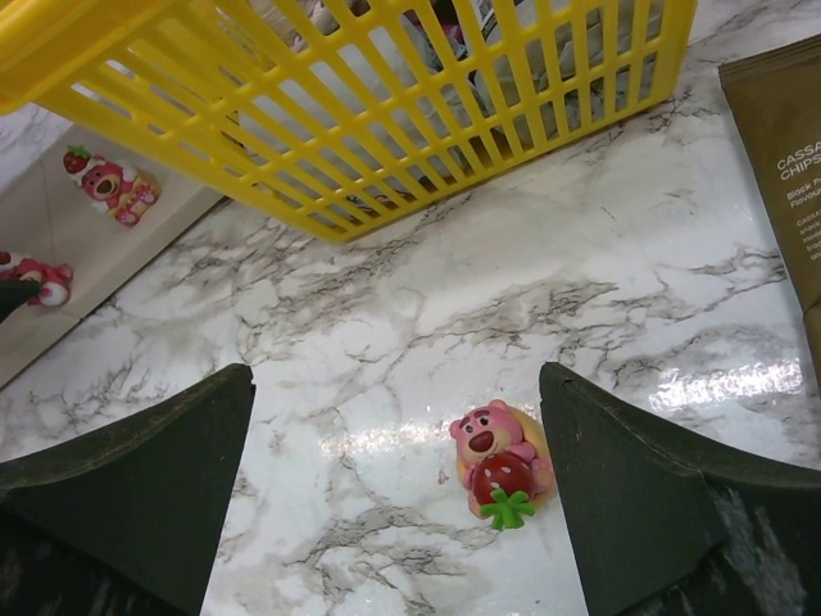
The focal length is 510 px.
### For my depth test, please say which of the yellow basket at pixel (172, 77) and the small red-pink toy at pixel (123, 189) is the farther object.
the small red-pink toy

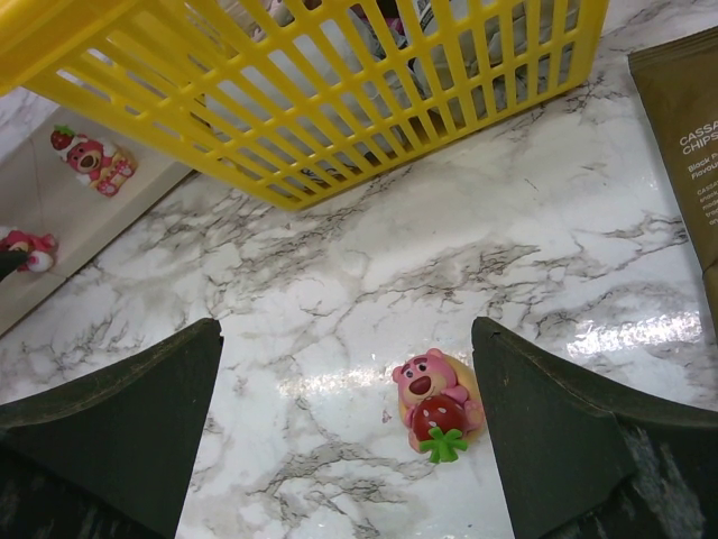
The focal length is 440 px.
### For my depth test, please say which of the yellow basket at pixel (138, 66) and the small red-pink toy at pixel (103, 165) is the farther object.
the small red-pink toy

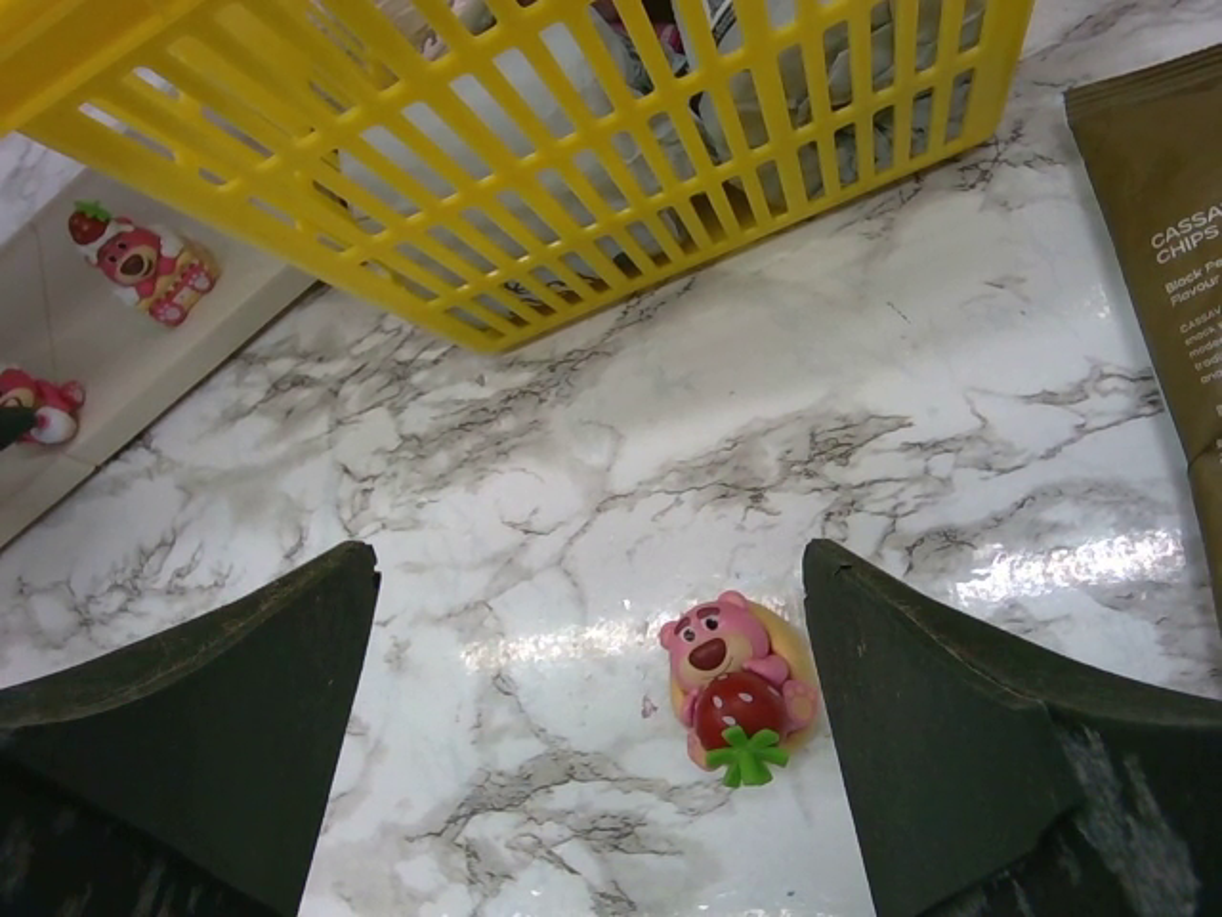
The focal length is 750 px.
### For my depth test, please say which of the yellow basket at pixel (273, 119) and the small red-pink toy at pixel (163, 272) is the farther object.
the small red-pink toy

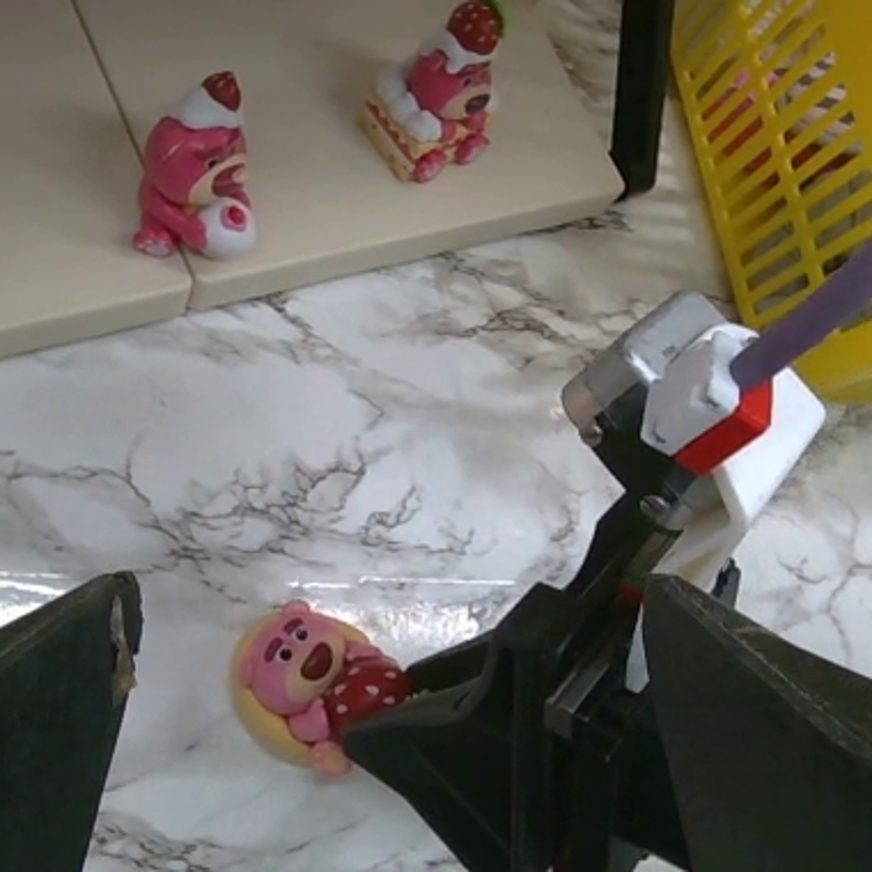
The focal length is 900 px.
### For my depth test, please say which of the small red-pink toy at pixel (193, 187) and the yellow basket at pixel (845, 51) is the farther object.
the yellow basket

